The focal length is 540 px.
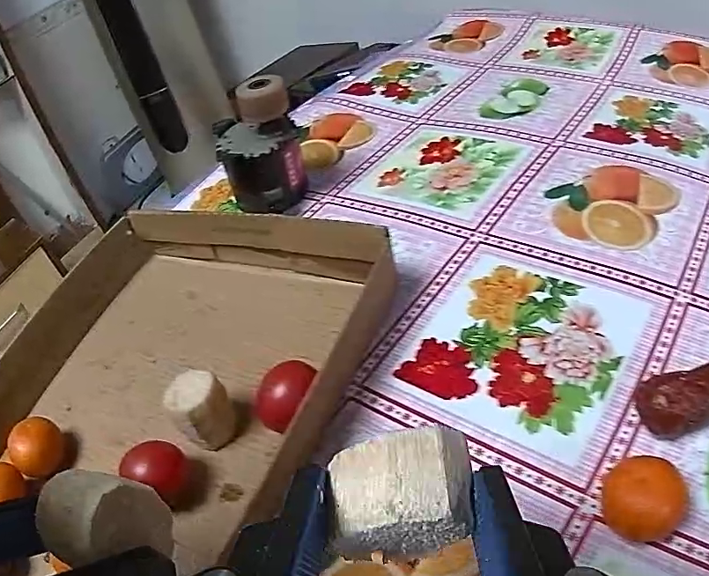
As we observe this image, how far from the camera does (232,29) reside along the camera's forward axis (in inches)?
75.80

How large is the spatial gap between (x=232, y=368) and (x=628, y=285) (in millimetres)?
210

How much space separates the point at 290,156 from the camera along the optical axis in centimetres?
36.7

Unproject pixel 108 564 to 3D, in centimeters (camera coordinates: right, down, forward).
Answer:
(-6.0, 6.4, 10.8)

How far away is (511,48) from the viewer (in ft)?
1.684

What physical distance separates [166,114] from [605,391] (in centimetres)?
192.1

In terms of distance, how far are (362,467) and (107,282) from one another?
298 millimetres

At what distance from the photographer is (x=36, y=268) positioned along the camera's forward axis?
5.213ft

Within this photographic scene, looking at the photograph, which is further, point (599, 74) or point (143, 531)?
point (599, 74)

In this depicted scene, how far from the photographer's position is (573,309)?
0.826ft

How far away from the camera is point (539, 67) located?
471 mm

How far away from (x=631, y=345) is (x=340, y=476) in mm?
177

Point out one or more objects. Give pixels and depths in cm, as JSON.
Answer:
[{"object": "flowered tablecloth", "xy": [558, 228], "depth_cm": 29.9}, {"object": "pale cylindrical chunk", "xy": [400, 488], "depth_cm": 10.3}, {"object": "date", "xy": [683, 400], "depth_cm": 17.5}, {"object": "tray", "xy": [241, 263], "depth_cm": 34.2}]

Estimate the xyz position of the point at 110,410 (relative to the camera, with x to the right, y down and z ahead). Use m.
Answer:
(-0.137, 0.065, 0.276)

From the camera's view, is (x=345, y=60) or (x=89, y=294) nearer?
(x=89, y=294)

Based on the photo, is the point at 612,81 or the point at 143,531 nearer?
the point at 143,531

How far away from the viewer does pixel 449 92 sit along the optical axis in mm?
473

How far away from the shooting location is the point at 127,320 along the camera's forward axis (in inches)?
13.01
